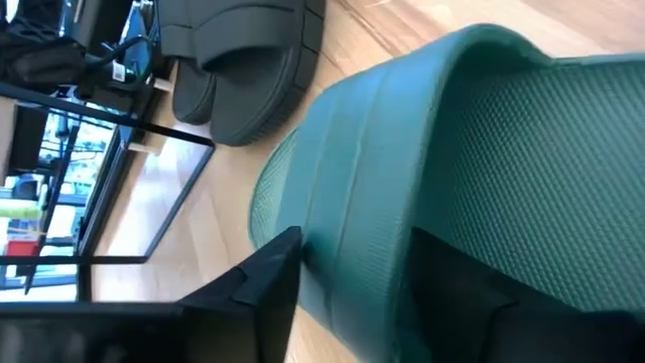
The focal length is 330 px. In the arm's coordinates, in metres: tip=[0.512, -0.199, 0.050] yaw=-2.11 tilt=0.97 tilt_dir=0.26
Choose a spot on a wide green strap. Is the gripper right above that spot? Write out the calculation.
Wide green strap: pixel (383, 202)
Where the gripper would land: (355, 241)
Error right in the picture ≈ 0.022 m
Error up in the picture ≈ 0.008 m
Picture right, in the arm's axes = (cos(yaw), sin(yaw)) = (cos(-2.11), sin(-2.11)) = (-0.513, -0.858)
Picture up, in the arm's axes = (-sin(yaw), cos(yaw)) = (0.858, -0.513)
Move = error right × picture right + error up × picture up = 0.022 × (-0.513, -0.858) + 0.008 × (0.858, -0.513) = (-0.004, -0.023) m
Target = tip + move = (0.512, -0.199) + (-0.004, -0.023) = (0.508, -0.222) m
Distance to move = √((-0.004)² + (-0.023)²) = 0.023 m
Lined up (within 0.02 m)? 0.023 ≥ 0.02, so no
